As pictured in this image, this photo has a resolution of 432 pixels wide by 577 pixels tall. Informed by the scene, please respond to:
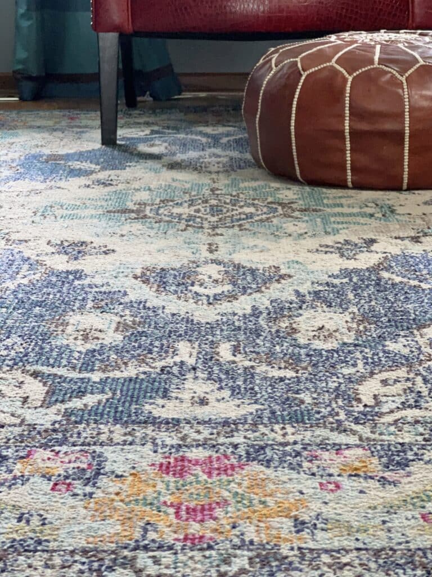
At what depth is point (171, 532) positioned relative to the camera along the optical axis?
50cm

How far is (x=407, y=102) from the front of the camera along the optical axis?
1.29m

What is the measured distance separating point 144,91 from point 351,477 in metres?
2.39

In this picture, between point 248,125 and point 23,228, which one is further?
point 248,125

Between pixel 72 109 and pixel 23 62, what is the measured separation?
1.11ft

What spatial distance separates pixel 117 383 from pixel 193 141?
1.30 meters

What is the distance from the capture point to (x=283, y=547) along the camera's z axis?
49 centimetres

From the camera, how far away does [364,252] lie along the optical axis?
106 cm

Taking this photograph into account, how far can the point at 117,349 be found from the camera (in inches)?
30.5

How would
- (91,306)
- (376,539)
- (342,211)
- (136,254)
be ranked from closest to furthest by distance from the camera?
(376,539) < (91,306) < (136,254) < (342,211)

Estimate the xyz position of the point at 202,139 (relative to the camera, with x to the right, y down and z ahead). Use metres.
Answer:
(-0.04, -0.39, 1.93)

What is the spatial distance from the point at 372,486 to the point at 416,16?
5.13 ft

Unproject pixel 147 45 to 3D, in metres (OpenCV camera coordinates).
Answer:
(-0.25, -0.89, 2.68)

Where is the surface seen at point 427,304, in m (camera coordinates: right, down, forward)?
(0.25, 0.02, 0.88)

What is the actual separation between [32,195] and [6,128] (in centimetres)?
79

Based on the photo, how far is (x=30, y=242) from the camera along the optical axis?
1118mm

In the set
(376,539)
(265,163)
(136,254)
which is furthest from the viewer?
(265,163)

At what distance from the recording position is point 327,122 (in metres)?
1.33

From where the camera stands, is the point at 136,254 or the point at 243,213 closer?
the point at 136,254

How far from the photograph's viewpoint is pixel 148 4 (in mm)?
1733

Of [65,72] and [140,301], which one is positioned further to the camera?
[65,72]

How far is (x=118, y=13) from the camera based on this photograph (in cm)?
172

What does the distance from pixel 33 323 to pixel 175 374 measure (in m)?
0.21
